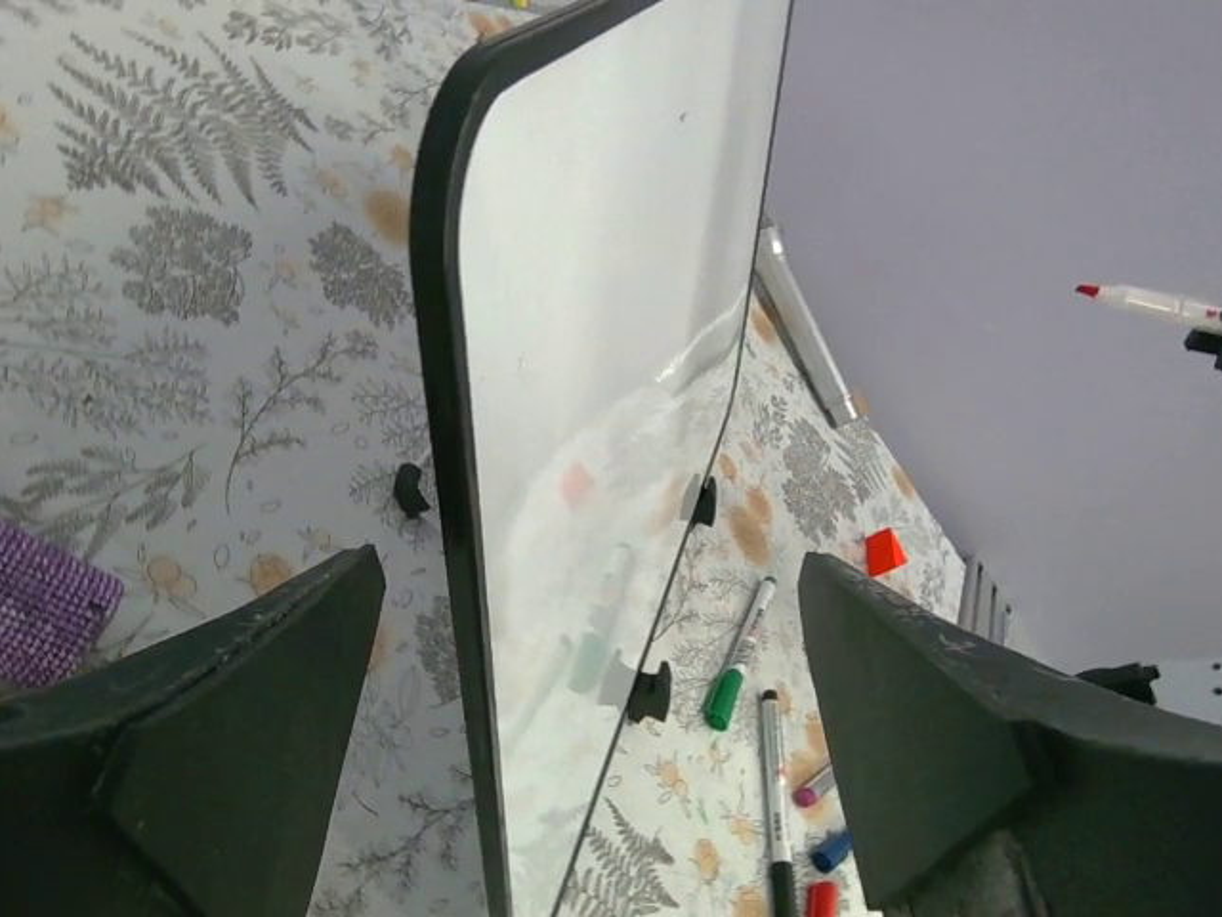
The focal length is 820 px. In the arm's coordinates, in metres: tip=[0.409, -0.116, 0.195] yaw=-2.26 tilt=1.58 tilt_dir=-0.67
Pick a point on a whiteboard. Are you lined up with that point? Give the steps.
Whiteboard: at (608, 113)
Spot straight below the gripper: (501, 623)
Error right in the picture ≈ -0.027 m (measured parallel to the ground, though from here the point appears right of the landing spot)
Error up in the picture ≈ 0.080 m
Picture right, in the arm's axes = (cos(yaw), sin(yaw)) = (cos(-2.26), sin(-2.26)) = (-0.636, -0.772)
Picture up, in the arm's axes = (-sin(yaw), cos(yaw)) = (0.772, -0.636)
Move = error right × picture right + error up × picture up = -0.027 × (-0.636, -0.772) + 0.080 × (0.772, -0.636) = (0.079, -0.030) m
Goal = tip + move = (0.409, -0.116) + (0.079, -0.030) = (0.488, -0.146) m
Distance to move = √(0.079² + (-0.030)²) = 0.085 m
Lined up (within 0.02 m)? 0.085 ≥ 0.02, so no
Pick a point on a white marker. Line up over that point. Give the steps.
White marker: at (1221, 319)
Spot straight below the gripper: (501, 623)
Error right in the picture ≈ 0.189 m
Error up in the picture ≈ 0.134 m
Picture right, in the arm's axes = (cos(yaw), sin(yaw)) = (cos(-2.26), sin(-2.26)) = (-0.636, -0.772)
Picture up, in the arm's axes = (-sin(yaw), cos(yaw)) = (0.772, -0.636)
Move = error right × picture right + error up × picture up = 0.189 × (-0.636, -0.772) + 0.134 × (0.772, -0.636) = (-0.017, -0.231) m
Goal = tip + move = (0.409, -0.116) + (-0.017, -0.231) = (0.392, -0.347) m
Distance to move = √((-0.017)² + (-0.231)²) = 0.232 m
Lined up before the move (within 0.02 m)? 0.232 ≥ 0.02, so no
